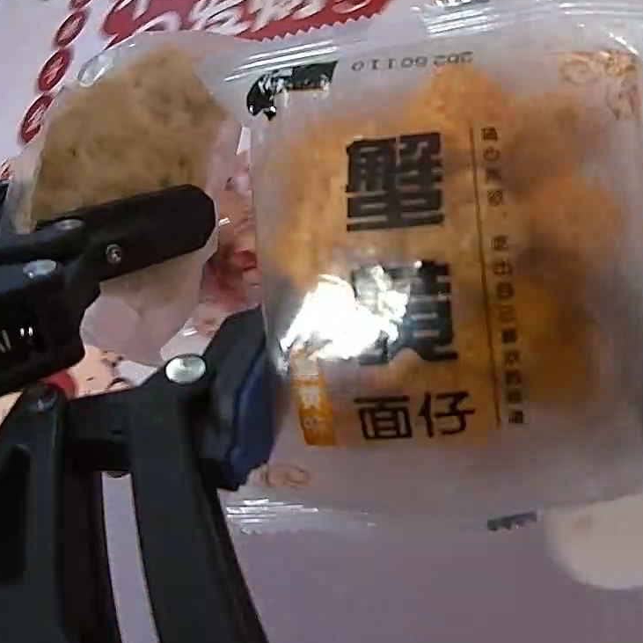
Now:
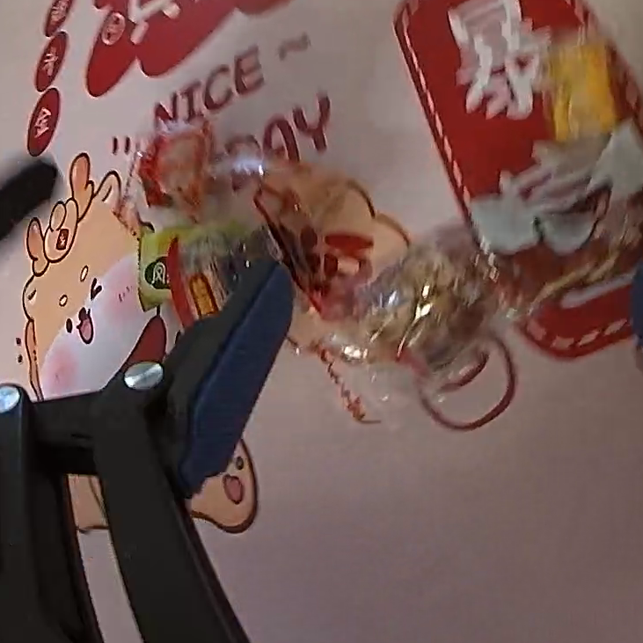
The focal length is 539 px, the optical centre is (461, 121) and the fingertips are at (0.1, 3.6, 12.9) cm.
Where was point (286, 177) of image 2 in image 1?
[222, 203]
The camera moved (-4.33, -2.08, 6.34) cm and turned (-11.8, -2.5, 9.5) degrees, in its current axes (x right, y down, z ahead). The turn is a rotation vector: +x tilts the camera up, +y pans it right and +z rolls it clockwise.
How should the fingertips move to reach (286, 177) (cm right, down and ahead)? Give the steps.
In image 1: (222, 203)
Lens distortion: too large to triangulate
Estimated depth ≈ 24.4 cm
Right of the camera ≈ -8.3 cm
Down from the camera ≈ 2.6 cm
Offset = (right, down, depth) − fingertips = (-8.3, 2.6, 24.4) − (0.1, 3.6, 12.9) = (-8.4, -1.0, 11.5) cm
Between the fingers? no
